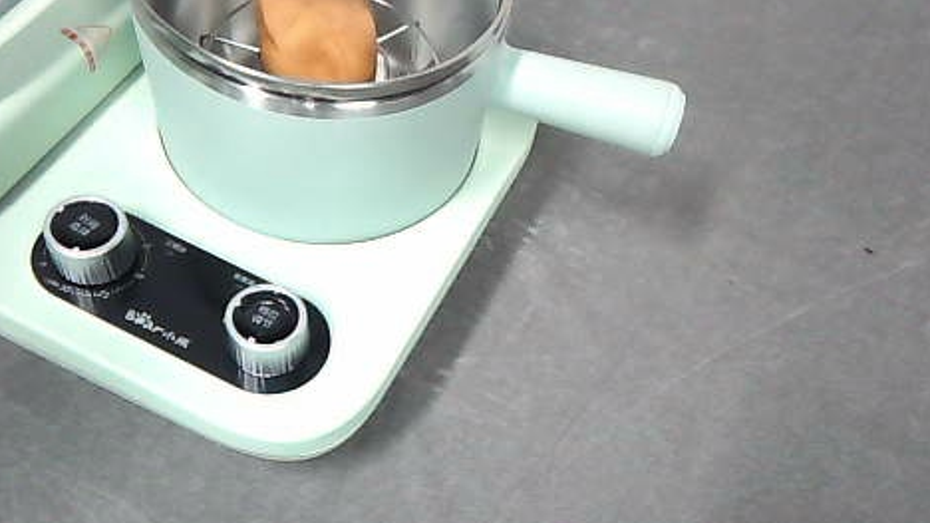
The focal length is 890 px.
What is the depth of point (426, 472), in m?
0.415
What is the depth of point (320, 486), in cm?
40.6
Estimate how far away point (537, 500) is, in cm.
41.5
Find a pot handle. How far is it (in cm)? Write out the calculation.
Location: (632, 112)
Edge pixels: (499, 78), (680, 124)
Size in pixels = √((680 - 499)² + (124 - 78)²) = 187 px
True size ≈ 8.0 cm
Distance from the camera = focal length × true size / size in pixels = 890 × 8.0 / 187 = 38.1 cm
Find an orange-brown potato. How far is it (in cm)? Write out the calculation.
Location: (318, 34)
Edge pixels: (257, 6), (368, 6)
Size in pixels = 368 - 257 = 111 px
True size ≈ 4.6 cm
Distance from the camera = focal length × true size / size in pixels = 890 × 4.6 / 111 = 36.9 cm
